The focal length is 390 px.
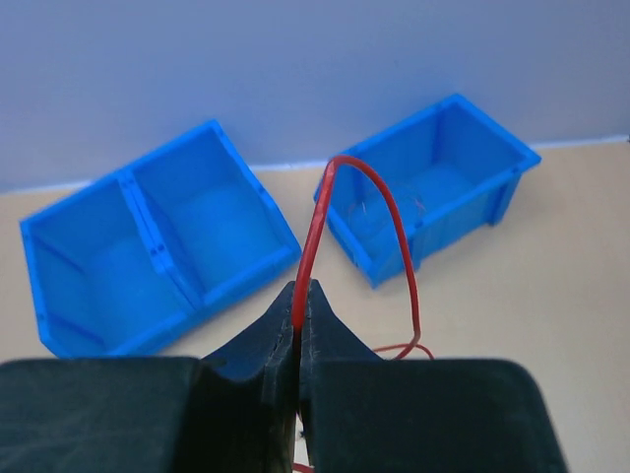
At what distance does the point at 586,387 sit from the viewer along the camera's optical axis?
0.411 meters

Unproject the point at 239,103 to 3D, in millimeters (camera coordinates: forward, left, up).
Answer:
(555, 111, 193)

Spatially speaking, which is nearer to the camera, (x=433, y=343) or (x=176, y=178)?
(x=433, y=343)

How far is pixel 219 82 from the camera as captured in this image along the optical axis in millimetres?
525

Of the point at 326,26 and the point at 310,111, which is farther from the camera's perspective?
the point at 310,111

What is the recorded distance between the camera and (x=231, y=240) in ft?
1.918

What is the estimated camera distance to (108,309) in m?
0.550

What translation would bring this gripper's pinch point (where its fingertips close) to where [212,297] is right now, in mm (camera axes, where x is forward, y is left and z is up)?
(328, 123, -52)

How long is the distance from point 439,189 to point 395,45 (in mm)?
210

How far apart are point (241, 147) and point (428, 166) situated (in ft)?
0.973

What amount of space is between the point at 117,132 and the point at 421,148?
46.4cm

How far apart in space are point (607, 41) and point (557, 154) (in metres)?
0.160

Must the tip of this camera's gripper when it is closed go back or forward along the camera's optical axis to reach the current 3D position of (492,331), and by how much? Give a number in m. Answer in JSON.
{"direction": "forward", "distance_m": 0.309}

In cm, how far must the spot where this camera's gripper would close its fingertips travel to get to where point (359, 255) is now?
33.5

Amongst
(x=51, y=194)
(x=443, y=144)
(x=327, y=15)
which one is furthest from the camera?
(x=51, y=194)

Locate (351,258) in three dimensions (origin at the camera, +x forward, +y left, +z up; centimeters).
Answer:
(51.7, -4.6, -2.6)

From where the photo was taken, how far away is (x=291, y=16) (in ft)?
1.475

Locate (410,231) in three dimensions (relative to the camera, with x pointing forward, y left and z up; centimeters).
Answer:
(42.2, -10.2, 0.9)

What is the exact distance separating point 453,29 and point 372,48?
3.82 inches

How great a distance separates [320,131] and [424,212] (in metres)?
0.199

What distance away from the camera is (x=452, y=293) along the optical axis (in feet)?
1.613

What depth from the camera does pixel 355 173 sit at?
53.0cm

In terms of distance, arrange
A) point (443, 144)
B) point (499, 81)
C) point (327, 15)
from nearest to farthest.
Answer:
point (327, 15) → point (499, 81) → point (443, 144)

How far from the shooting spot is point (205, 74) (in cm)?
51.5

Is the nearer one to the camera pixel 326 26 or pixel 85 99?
pixel 326 26

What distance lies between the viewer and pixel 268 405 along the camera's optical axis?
51 millimetres

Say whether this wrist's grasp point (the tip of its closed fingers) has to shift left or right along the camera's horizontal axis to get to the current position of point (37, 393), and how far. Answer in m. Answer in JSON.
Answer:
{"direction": "left", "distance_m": 0.018}
